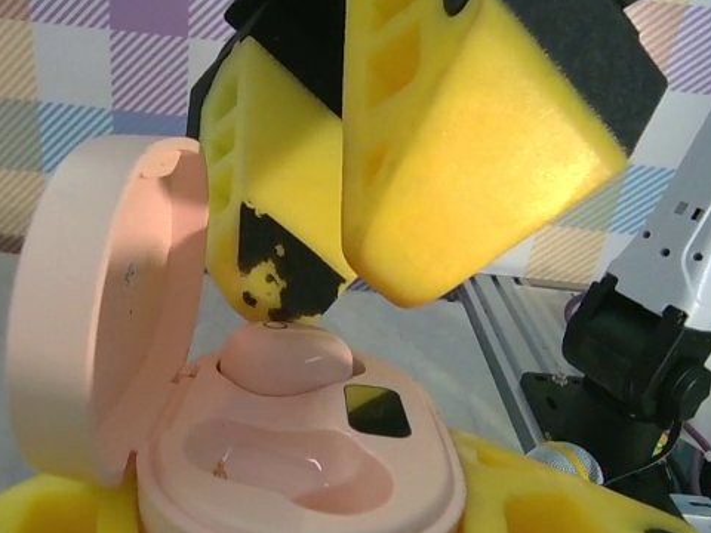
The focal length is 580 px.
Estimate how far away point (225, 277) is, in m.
0.10
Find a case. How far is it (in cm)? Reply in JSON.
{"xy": [276, 515], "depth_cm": 5.5}
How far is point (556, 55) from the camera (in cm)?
7.2
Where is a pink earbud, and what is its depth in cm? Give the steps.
Position in the image: (283, 360)
Opposite edges: (218, 358), (353, 362)
Span in the image = √((353 - 218)² + (362 - 358)²) = 135 px
Actual span ≈ 2.1 cm
Distance = focal length · actual span / span in the image = 580 · 2.1 / 135 = 9.0 cm
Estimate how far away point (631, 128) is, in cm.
8.2
